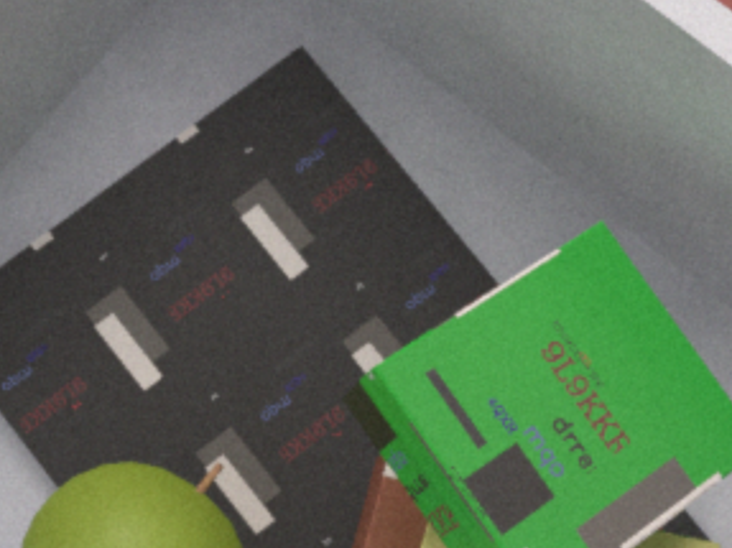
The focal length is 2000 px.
How far into the scene is the surface at (636, 350), counting from the camera? No need to be exact. Tell me briefly.
Answer: Roughly 0.53 m from the viewpoint.
Need depth of the surface at (161, 210) from the camera. No need to be exact. Answer in a sentence.
Answer: The surface at (161, 210) sits about 0.64 m away.
Length of the straight line joining the surface at (330, 523) and the surface at (636, 350)? No need to be exact. Tell me briefly.
Answer: Estimated: 0.13 m.
For this photo, is the surface at (325, 279) or the surface at (656, 39) closer to the camera? Answer in a sentence.
Answer: That's the surface at (656, 39).
In this photo, does the surface at (330, 523) lie less than 0.8 m from the point the shot was taken from?
Answer: Yes.
Estimate the camera's range to the surface at (376, 485). No need to be exact. Tell me briefly.
Answer: About 0.59 m from the camera.
What is the depth value of the surface at (85, 516)? No need to be exact. Tell me briefly.
Answer: Roughly 0.56 m.
